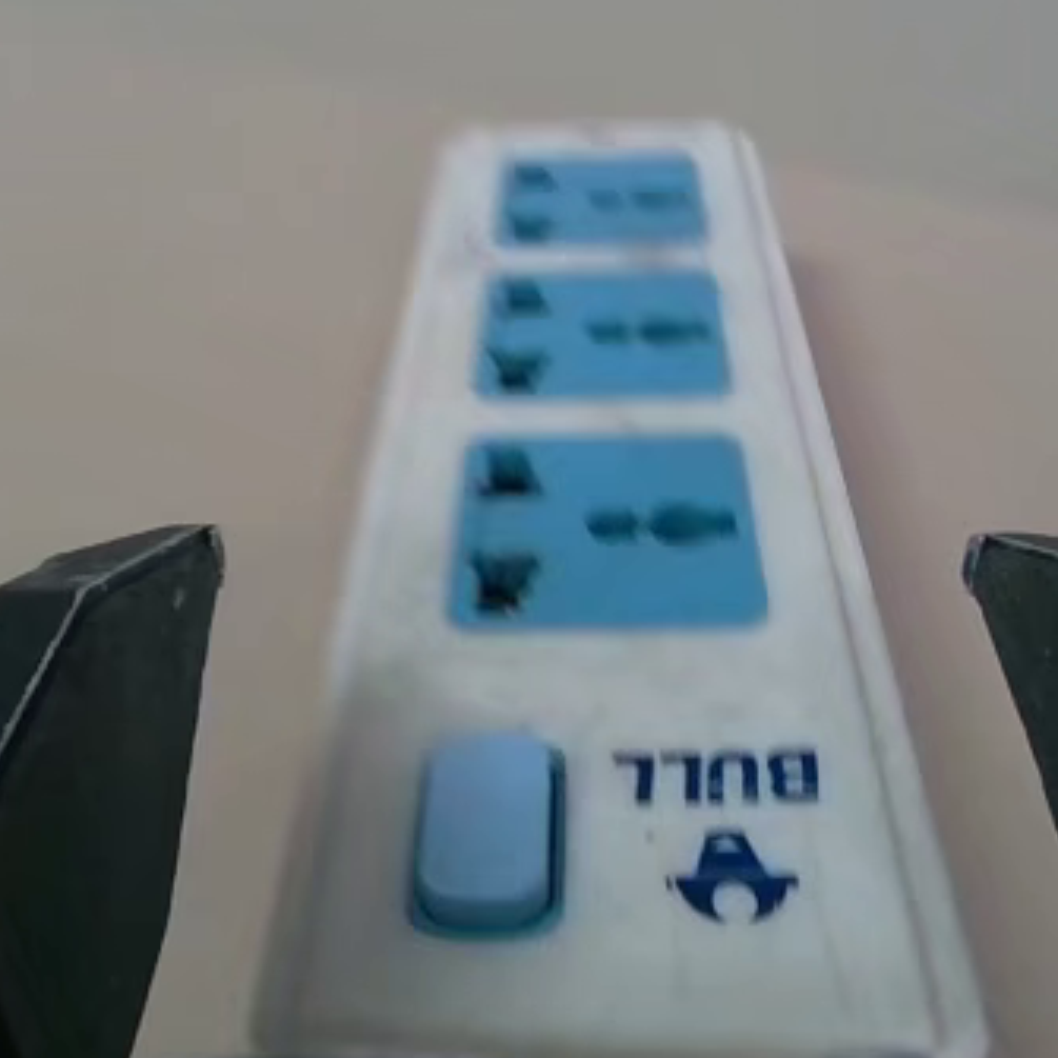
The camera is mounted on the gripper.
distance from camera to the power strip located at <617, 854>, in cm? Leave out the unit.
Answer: 11.1
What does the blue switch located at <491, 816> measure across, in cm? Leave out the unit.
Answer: 1.3
